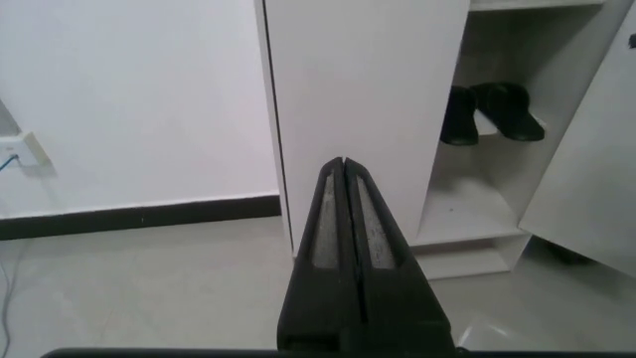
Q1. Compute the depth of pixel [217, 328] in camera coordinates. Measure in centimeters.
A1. 73.0

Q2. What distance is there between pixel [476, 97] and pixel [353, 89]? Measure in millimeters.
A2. 387

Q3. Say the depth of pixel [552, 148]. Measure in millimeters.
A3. 618

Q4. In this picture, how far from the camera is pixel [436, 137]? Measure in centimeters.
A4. 54.5

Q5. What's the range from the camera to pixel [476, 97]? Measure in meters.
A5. 0.712

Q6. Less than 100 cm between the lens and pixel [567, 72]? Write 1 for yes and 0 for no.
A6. 1

